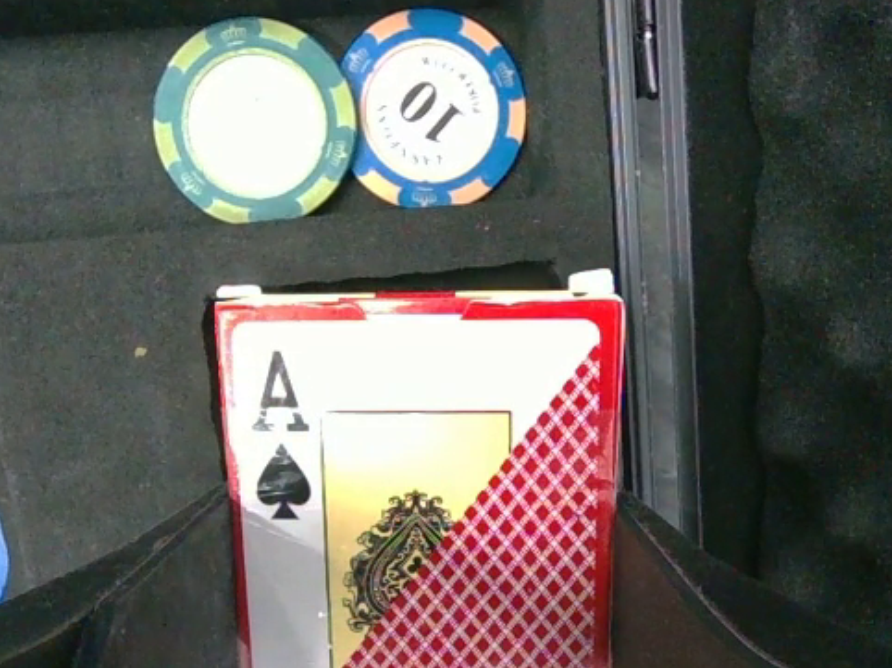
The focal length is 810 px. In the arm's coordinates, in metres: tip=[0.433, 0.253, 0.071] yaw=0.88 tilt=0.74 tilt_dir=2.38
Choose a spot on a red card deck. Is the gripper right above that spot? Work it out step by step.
Red card deck: pixel (421, 408)
Spot straight below the gripper: (423, 509)
Error right in the image ≈ -0.001 m
Error up in the image ≈ 0.022 m
Image right, in the arm's axes = (cos(yaw), sin(yaw)) = (cos(0.88), sin(0.88)) = (0.637, 0.771)
Image up, in the arm's axes = (-sin(yaw), cos(yaw)) = (-0.771, 0.637)
Move = error right × image right + error up × image up = -0.001 × (0.637, 0.771) + 0.022 × (-0.771, 0.637) = (-0.018, 0.013) m
Target = tip + move = (0.433, 0.253) + (-0.018, 0.013) = (0.415, 0.266) m
Length of the move = √((-0.018)² + 0.013²) = 0.022 m
Lined up (within 0.02 m)? 0.022 ≥ 0.02, so no
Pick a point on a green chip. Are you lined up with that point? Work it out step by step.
Green chip: pixel (252, 121)
Spot straight below the gripper: (423, 509)
Error right in the image ≈ -0.034 m
Error up in the image ≈ 0.073 m
Image right, in the arm's axes = (cos(yaw), sin(yaw)) = (cos(0.88), sin(0.88)) = (0.637, 0.771)
Image up, in the arm's axes = (-sin(yaw), cos(yaw)) = (-0.771, 0.637)
Move = error right × image right + error up × image up = -0.034 × (0.637, 0.771) + 0.073 × (-0.771, 0.637) = (-0.078, 0.020) m
Target = tip + move = (0.433, 0.253) + (-0.078, 0.020) = (0.355, 0.273) m
Length of the move = √((-0.078)² + 0.020²) = 0.081 m
Lined up (within 0.02 m)? 0.081 ≥ 0.02, so no
